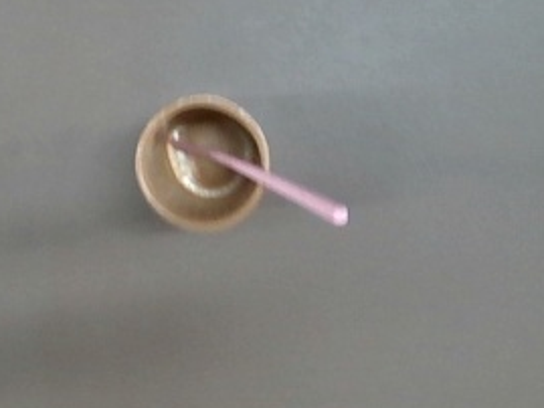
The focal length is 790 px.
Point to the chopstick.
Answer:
[282,188]

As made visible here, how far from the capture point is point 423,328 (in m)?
0.616

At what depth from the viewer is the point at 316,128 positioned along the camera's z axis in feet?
1.954

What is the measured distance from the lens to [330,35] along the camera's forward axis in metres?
0.587

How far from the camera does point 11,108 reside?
0.588m

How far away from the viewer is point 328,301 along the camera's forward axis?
2.010ft

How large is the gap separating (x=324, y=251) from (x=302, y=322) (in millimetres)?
58

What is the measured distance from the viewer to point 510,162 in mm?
602

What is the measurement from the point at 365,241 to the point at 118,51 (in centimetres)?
23.5

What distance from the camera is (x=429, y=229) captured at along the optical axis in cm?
60.7

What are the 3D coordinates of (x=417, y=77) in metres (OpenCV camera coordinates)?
(0.103, -0.092, 0.592)

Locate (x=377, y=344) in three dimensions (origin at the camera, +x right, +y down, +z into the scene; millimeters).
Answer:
(78, 107, 617)

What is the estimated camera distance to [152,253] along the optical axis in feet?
1.985

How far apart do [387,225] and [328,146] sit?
7.4 cm

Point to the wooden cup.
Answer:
(201, 166)

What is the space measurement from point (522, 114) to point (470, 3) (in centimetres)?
8.8
